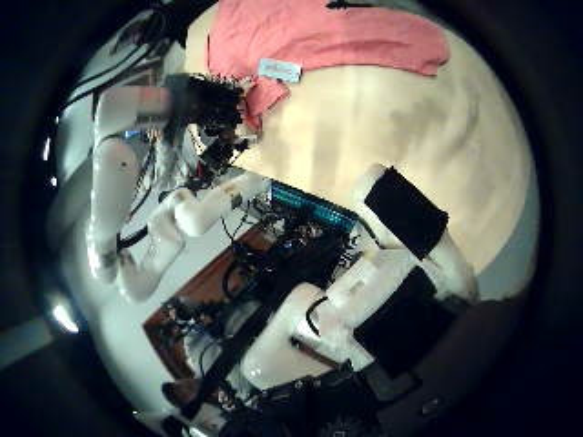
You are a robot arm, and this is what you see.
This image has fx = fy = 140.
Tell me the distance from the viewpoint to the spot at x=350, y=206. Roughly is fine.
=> The camera is 31cm from the spot at x=350, y=206.
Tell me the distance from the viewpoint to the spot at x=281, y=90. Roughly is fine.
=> The camera is 23cm from the spot at x=281, y=90.
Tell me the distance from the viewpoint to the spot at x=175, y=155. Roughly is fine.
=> The camera is 106cm from the spot at x=175, y=155.
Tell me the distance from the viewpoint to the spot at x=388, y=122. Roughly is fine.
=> The camera is 17cm from the spot at x=388, y=122.
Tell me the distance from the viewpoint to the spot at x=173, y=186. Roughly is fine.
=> The camera is 117cm from the spot at x=173, y=186.
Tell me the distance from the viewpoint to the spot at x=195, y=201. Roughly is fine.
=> The camera is 35cm from the spot at x=195, y=201.
